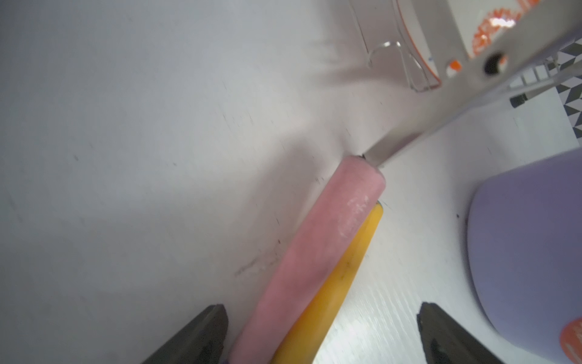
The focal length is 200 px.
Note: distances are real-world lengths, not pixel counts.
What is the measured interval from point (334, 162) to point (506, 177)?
17.2 cm

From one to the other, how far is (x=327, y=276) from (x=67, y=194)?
0.386 ft

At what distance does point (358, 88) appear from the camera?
165 mm

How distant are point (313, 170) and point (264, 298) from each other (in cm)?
7.7

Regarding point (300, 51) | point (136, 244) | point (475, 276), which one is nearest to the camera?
point (136, 244)

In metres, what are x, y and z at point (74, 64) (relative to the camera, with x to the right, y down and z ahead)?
(-0.110, -0.057, 0.096)

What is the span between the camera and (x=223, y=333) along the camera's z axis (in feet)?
0.291

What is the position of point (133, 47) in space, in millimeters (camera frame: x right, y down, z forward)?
(-92, -73, 107)

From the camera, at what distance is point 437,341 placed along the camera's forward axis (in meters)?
0.080

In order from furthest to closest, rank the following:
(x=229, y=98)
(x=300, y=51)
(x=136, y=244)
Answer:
(x=300, y=51) → (x=229, y=98) → (x=136, y=244)

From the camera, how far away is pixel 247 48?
0.433 feet

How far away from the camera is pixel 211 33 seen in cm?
12.5

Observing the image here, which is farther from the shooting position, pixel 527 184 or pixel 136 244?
pixel 527 184

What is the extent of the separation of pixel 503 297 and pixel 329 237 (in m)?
0.178

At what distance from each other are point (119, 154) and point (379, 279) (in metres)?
0.163

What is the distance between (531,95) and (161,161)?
0.430 metres

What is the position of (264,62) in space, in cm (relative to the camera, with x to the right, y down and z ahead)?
(-3.0, -8.3, 13.6)

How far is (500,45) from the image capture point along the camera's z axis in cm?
6.7

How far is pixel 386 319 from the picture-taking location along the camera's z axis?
139 millimetres

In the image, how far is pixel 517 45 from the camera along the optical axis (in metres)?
0.064

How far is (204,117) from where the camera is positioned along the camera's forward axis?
0.114 meters

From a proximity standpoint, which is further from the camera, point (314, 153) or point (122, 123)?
point (314, 153)

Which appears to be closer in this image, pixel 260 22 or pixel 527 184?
pixel 260 22
